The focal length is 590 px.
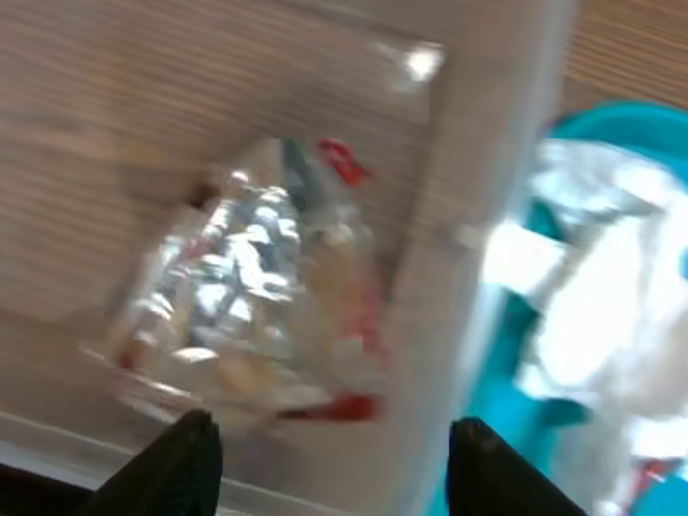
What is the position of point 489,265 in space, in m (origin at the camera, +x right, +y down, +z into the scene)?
(0.036, 0.002, 0.147)

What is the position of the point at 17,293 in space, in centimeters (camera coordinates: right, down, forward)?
(-13.9, 1.5, 24.6)

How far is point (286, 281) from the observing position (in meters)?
0.220

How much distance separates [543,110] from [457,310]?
0.056m

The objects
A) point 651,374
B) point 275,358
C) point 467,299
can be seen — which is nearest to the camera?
point 467,299

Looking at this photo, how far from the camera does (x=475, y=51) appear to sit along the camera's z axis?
0.817 feet

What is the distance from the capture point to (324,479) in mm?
245

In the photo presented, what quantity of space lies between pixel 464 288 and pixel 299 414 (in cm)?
11.5

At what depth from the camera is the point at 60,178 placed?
0.811 feet

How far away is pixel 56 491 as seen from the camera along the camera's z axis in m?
0.243

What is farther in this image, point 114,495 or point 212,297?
point 212,297

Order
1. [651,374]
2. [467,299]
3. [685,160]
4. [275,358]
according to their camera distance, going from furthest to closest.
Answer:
[685,160] → [275,358] → [651,374] → [467,299]

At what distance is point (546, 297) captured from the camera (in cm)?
21.1

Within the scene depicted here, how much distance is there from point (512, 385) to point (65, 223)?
0.658 feet

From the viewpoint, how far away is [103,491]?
6.7 centimetres

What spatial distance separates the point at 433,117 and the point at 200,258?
0.375 feet

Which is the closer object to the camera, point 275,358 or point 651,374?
point 651,374

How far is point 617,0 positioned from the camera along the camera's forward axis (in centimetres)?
25.0

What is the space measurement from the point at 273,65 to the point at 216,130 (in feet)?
0.122

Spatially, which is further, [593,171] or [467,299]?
[593,171]

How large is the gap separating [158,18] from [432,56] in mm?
120

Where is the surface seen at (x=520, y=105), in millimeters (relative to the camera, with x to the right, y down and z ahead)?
(45, -40, 150)

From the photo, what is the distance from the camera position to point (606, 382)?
7.96 inches
